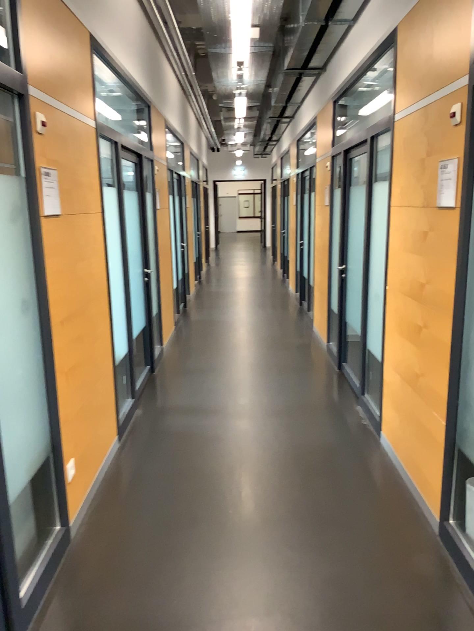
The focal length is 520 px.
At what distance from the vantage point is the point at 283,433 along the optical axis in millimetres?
3717

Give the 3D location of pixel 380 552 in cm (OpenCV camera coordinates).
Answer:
(67, 114, 244)

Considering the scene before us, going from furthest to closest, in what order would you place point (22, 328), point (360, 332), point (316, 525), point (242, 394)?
point (360, 332)
point (242, 394)
point (316, 525)
point (22, 328)

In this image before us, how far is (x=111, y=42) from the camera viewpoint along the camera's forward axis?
11.9 ft

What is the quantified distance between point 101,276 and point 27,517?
1452mm

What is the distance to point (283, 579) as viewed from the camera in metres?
2.28

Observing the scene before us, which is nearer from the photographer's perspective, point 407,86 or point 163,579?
point 163,579

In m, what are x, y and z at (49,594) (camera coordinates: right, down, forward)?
(-0.79, 1.21, 2.21)

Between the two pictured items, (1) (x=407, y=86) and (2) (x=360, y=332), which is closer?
(1) (x=407, y=86)

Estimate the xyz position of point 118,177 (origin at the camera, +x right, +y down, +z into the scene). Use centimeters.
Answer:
(-83, -93, 372)

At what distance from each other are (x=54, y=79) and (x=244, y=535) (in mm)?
2374

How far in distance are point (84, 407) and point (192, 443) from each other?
0.97 meters

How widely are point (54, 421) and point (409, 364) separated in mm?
1844

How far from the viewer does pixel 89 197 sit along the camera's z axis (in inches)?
118

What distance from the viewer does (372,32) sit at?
3580mm

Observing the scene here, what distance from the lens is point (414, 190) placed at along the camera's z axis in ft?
8.80

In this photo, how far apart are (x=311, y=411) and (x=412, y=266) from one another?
171 cm

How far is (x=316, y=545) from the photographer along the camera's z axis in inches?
98.6

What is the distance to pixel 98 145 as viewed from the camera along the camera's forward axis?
3246mm

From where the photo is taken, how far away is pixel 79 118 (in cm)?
286

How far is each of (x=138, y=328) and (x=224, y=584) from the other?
2.36 metres

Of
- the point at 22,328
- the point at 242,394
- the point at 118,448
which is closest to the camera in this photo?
the point at 22,328
